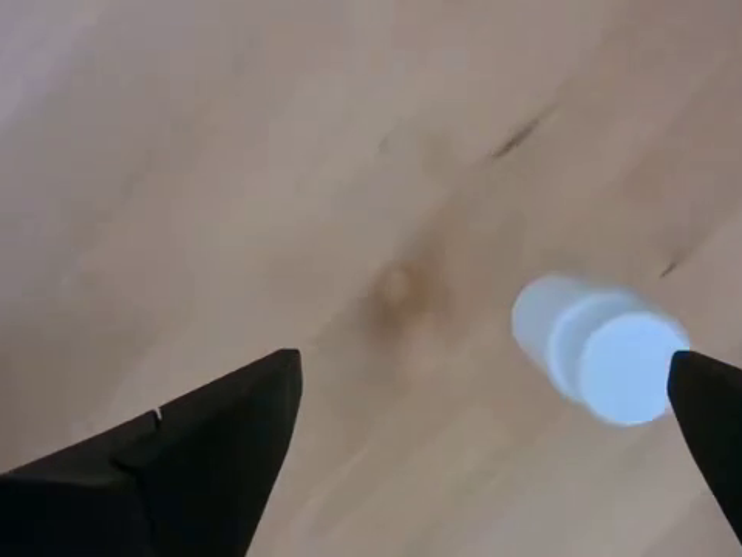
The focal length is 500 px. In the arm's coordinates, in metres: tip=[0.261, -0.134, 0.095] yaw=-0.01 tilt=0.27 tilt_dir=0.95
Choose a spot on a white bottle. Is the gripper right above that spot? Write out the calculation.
White bottle: at (594, 334)
Spot straight below the gripper: (408, 296)
Offset right in the image ≈ 0.049 m
Offset up in the image ≈ -0.004 m
Image right, in the arm's axes = (cos(yaw), sin(yaw)) = (cos(-0.01), sin(-0.01)) = (1.000, -0.010)
Image up, in the arm's axes = (-sin(yaw), cos(yaw)) = (0.010, 1.000)
Move = offset right × image right + offset up × image up = 0.049 × (1.000, -0.010) + (-0.004) × (0.010, 1.000) = (0.049, -0.004) m
Goal = tip + move = (0.261, -0.134) + (0.049, -0.004) = (0.310, -0.138) m
Distance to move = √(0.049² + (-0.004)²) = 0.049 m
Lined up (within 0.02 m)? 0.049 ≥ 0.02, so no
